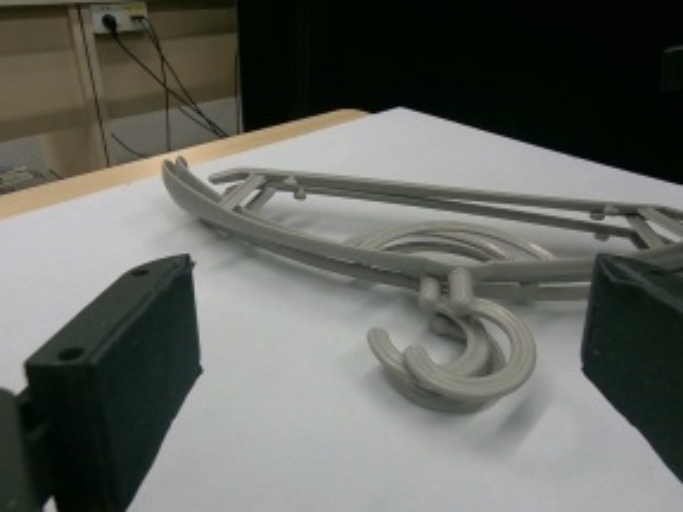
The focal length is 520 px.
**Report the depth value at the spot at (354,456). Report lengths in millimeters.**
I'd say 233 mm.

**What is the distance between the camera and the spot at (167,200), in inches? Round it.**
Somewhere near 18 in.

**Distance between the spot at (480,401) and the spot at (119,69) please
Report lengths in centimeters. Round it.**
The distance is about 166 cm.

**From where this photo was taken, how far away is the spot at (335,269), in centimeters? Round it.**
The camera is 34 cm from the spot at (335,269).

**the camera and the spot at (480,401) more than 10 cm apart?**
yes

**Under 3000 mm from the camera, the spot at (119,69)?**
yes

